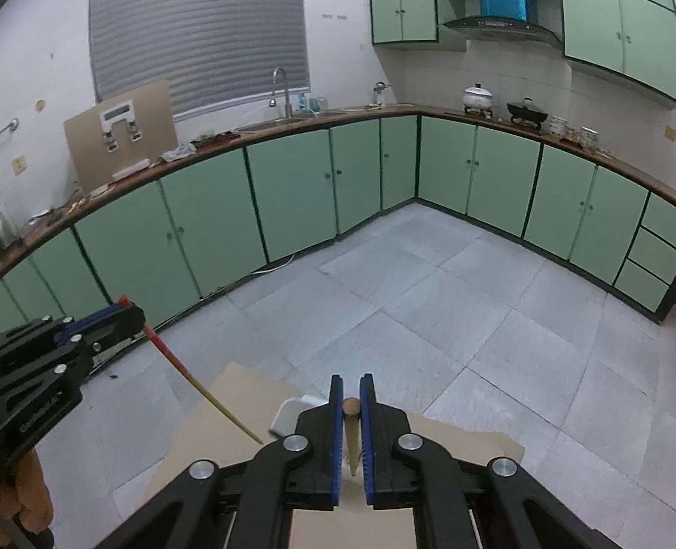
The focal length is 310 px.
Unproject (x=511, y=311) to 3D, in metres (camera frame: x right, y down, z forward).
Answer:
(0.869, 0.171, 1.346)

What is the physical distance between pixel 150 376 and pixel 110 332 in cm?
134.6

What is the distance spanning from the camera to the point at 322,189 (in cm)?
171.2

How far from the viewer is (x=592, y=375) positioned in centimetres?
96.3

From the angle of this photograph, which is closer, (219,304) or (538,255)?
(219,304)

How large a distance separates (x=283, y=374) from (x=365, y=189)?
129.5 centimetres

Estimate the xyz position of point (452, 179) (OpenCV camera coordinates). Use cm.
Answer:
(82.5, -71.3, 205.4)

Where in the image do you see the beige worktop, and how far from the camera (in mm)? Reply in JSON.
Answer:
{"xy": [201, 438], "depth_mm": 456}

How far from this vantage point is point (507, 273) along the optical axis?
5.243ft

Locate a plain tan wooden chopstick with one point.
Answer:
(351, 431)

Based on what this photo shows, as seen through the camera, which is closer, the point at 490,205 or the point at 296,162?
the point at 296,162

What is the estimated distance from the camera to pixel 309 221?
1.756 meters

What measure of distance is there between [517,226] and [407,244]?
79.2 centimetres

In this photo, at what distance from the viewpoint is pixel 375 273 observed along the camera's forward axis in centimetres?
167.5

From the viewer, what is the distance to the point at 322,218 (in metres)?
1.816

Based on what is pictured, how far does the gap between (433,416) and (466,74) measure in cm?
251.0

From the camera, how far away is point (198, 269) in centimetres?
142.7

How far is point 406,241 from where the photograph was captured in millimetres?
1938

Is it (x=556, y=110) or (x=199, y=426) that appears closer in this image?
(x=199, y=426)
